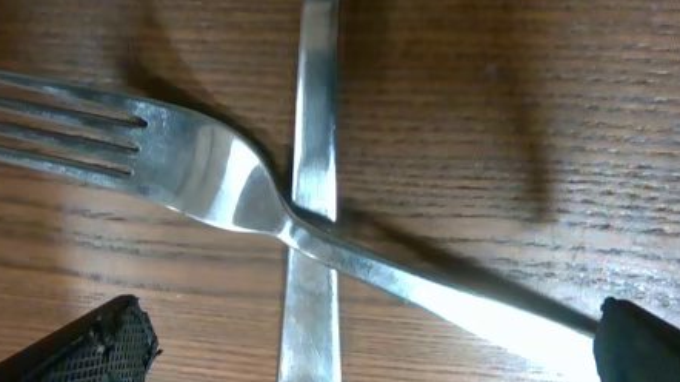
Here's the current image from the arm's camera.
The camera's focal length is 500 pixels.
which side of the image does the fork at <143, 148> need to move toward to line up with the gripper?
A. left B. right
B

i'm wondering: would 0.02 meters forward take the fingertips past the fork at <143, 148>?
A. Yes B. No
B

